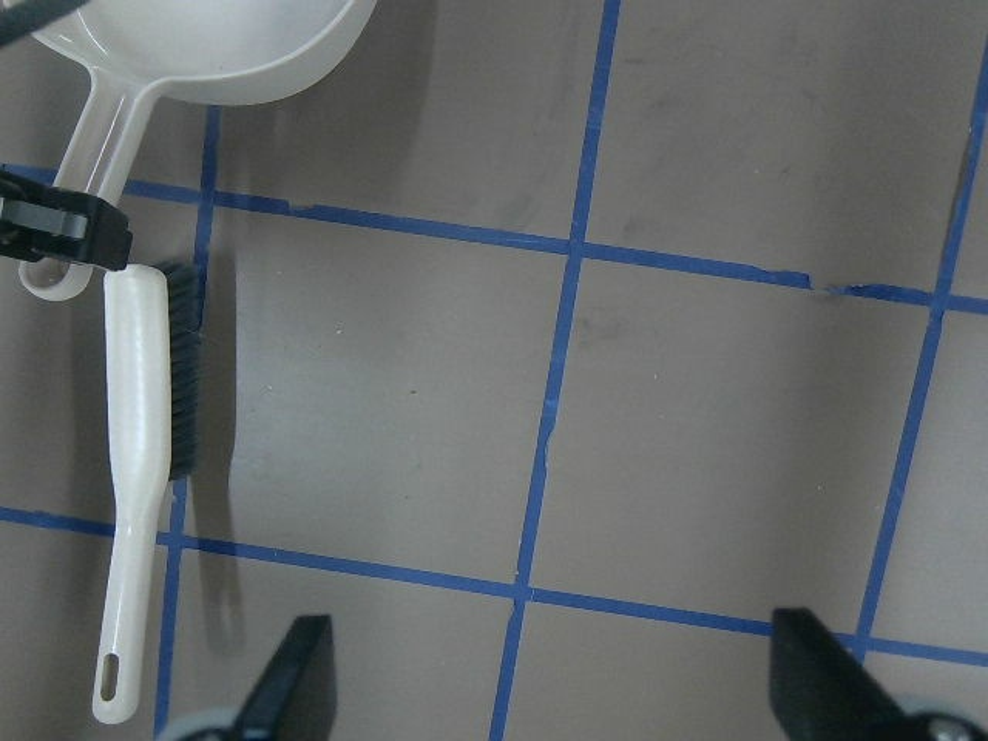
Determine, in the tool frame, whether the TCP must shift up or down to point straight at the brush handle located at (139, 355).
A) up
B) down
A
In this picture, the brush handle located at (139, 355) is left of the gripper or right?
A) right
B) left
B
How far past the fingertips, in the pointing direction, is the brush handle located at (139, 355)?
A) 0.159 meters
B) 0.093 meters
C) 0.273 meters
C
